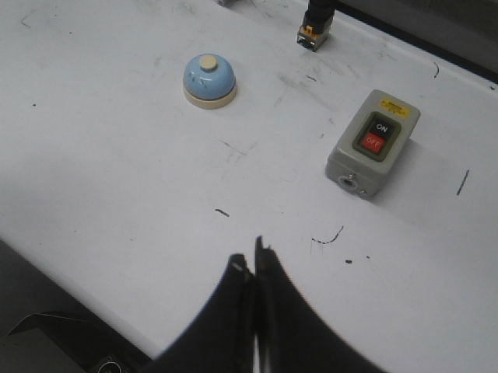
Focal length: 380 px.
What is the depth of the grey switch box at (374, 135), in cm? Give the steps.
Physical size ≈ 10.7 cm
Opposite edges: (346, 189), (395, 98)
Apparent size = √((395 - 346)² + (189 - 98)²) = 103 px
Distance = focal length × physical size / apparent size = 380 × 10.7 / 103 = 39.5 cm
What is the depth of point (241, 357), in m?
0.07
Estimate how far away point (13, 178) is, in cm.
38.5
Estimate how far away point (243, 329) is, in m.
0.07
